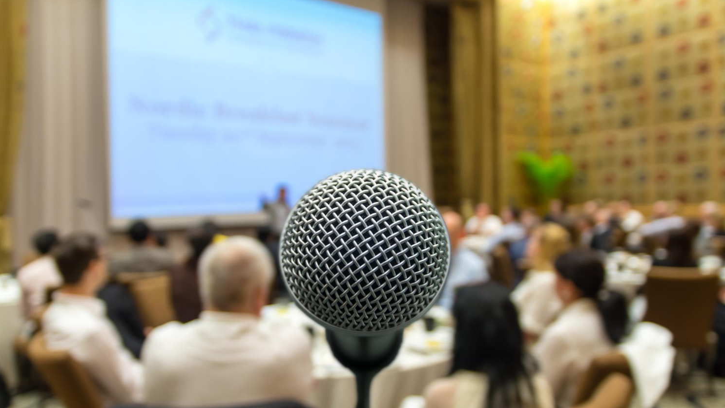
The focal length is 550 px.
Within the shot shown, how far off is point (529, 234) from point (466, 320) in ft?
16.7

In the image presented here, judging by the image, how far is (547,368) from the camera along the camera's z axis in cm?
238

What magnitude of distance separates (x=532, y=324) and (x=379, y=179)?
9.54 ft

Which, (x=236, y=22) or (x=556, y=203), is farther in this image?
(x=556, y=203)

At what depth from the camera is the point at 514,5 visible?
1153 centimetres

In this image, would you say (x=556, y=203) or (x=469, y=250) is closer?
(x=469, y=250)

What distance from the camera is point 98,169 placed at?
7495 mm

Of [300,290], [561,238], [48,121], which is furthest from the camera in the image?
[48,121]

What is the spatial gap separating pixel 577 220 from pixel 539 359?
18.8ft

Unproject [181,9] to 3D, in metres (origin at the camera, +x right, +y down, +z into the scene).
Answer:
(-2.46, -2.64, 7.55)

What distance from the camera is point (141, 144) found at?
7.22 meters

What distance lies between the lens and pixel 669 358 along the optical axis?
263 cm

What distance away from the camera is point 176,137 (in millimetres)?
7496

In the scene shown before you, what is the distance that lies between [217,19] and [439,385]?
24.3 feet

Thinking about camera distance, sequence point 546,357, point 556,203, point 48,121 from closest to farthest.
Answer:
point 546,357, point 48,121, point 556,203

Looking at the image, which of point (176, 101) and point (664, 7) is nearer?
point (176, 101)

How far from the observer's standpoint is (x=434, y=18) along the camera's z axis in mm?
11479

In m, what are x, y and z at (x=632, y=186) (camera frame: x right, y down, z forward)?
(5.33, -0.34, 10.85)

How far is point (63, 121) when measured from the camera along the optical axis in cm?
723

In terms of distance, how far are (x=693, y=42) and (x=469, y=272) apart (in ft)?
28.5

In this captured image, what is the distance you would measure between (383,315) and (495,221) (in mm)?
8421

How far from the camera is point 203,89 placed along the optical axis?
25.4ft

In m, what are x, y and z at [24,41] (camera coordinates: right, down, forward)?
(-4.17, -2.00, 6.86)
